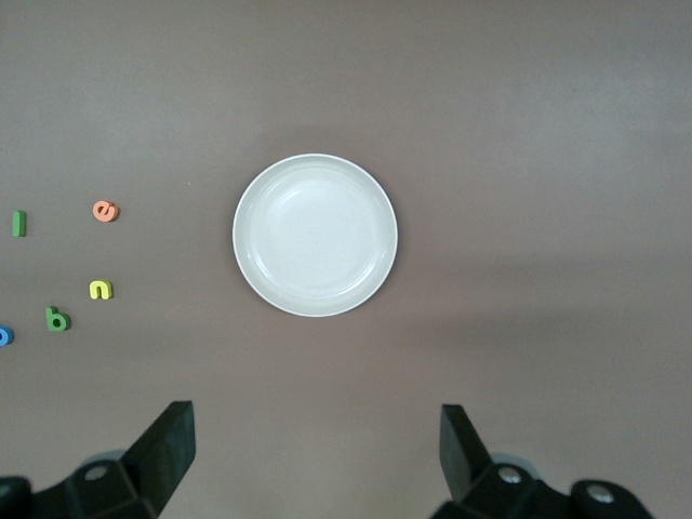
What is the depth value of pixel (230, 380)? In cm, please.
Pixel (230, 380) sits about 56.7 cm away.
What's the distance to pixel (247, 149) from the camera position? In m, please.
About 0.507 m from the camera.
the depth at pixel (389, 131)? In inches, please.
It's about 19.9 in away.
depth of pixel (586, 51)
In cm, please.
Roughly 49.1 cm.
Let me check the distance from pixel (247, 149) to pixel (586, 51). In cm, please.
approx 42.1 cm
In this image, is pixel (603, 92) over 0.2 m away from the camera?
Yes.
